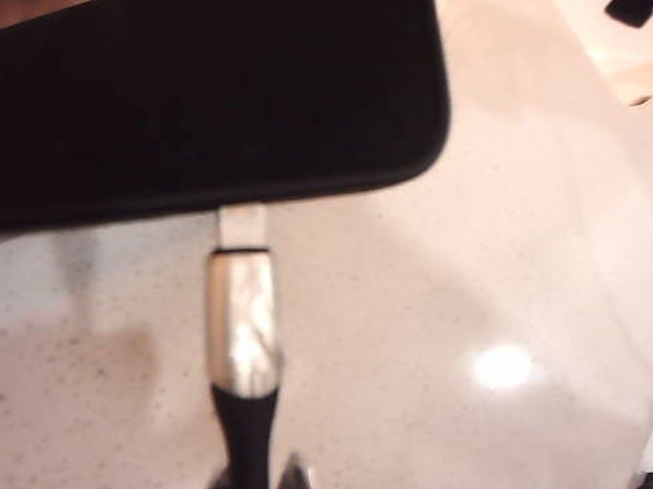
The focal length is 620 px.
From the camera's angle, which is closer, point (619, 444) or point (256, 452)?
point (256, 452)

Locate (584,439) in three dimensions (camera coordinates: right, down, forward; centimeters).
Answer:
(11.2, 8.5, 27.5)

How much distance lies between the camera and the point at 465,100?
0.332 m

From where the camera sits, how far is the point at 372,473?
0.196 metres

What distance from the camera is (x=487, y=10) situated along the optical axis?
1.313ft

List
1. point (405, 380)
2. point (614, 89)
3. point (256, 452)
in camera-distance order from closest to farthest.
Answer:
point (256, 452) < point (405, 380) < point (614, 89)

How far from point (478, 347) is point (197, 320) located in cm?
12.6

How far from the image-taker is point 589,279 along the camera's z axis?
1.109 ft

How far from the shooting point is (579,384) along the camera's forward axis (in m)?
0.290

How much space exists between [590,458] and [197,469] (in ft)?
0.613

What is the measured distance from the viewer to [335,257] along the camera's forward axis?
22.3 centimetres

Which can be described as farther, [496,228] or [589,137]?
[589,137]

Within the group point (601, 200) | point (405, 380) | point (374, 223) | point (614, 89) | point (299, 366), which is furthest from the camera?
point (614, 89)

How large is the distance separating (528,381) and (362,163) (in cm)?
20.3

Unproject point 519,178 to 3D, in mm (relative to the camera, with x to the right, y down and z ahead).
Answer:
(104, -36, 335)

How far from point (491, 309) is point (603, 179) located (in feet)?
0.612

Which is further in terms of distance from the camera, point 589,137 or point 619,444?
point 589,137

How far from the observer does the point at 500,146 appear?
0.335 metres

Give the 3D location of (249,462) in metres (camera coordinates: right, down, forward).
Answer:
(-0.011, 0.030, 0.086)

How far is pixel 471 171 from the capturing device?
1.006ft

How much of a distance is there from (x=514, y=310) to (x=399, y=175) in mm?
204

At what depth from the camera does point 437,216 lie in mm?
273

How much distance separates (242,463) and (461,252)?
0.662 feet
